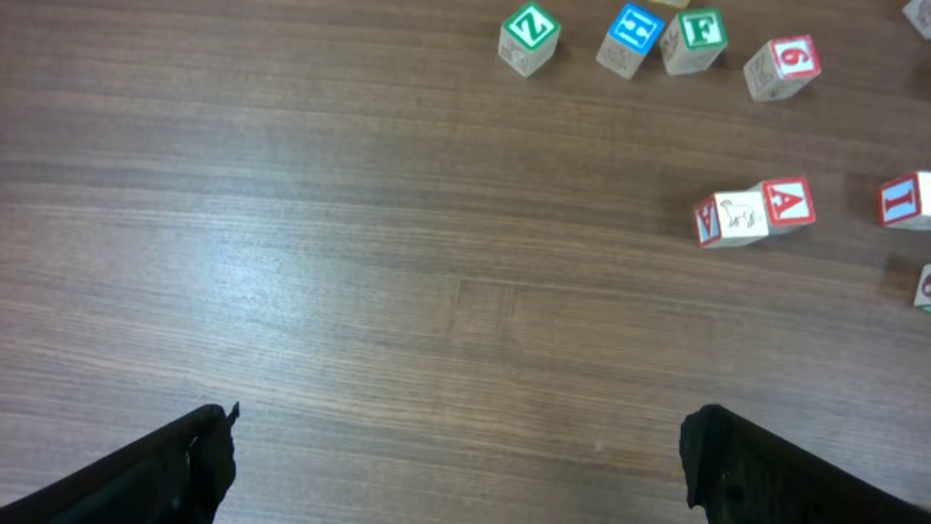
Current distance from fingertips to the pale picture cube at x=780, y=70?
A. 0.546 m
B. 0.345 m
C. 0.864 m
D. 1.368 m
B
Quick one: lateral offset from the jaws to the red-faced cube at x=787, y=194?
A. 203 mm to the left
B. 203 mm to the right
B
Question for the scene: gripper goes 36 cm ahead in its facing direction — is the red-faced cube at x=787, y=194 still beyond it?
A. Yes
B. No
B
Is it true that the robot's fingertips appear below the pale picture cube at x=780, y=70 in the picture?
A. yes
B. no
A
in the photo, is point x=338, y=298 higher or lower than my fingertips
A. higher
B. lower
A
